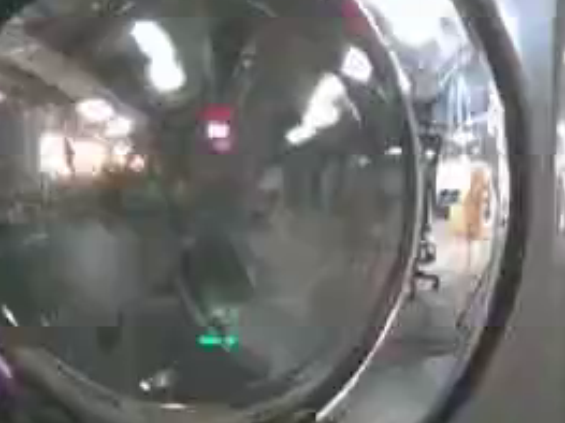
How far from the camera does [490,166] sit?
20.16 inches

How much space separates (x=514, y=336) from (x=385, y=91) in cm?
21.6

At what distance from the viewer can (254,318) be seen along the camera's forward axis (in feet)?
2.010

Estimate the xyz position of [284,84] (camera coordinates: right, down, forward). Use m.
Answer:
(0.004, -0.102, 0.598)

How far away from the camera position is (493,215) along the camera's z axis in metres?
0.513

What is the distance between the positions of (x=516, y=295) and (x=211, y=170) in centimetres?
27.4

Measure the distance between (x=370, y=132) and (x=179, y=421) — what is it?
0.928 ft

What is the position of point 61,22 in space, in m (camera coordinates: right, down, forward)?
(-0.174, -0.153, 0.644)

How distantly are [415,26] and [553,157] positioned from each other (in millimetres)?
146

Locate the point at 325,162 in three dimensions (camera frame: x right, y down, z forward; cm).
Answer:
(3.7, -4.0, 58.8)

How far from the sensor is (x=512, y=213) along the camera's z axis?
1.680ft

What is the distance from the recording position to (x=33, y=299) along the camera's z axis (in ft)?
2.128

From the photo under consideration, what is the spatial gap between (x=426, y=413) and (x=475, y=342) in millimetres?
65

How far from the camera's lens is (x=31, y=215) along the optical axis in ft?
2.152

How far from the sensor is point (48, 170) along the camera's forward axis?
656 millimetres

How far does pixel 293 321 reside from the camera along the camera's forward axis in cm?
59.9

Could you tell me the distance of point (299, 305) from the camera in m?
0.597

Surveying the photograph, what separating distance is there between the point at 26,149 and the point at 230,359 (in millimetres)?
244
